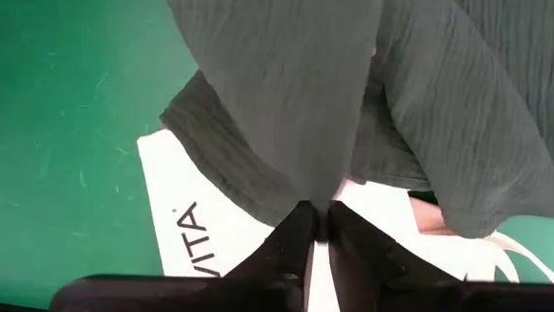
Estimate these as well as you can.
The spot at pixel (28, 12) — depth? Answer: 25.7 cm
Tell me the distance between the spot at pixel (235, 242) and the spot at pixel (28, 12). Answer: 25.6 cm
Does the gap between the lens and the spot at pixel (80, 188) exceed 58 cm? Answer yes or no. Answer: no
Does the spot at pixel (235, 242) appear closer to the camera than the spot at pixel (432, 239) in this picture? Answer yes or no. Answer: no
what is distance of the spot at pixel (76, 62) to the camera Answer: 26.0 cm
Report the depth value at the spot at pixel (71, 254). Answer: 27.5 cm
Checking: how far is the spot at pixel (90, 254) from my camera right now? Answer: 27.5 cm
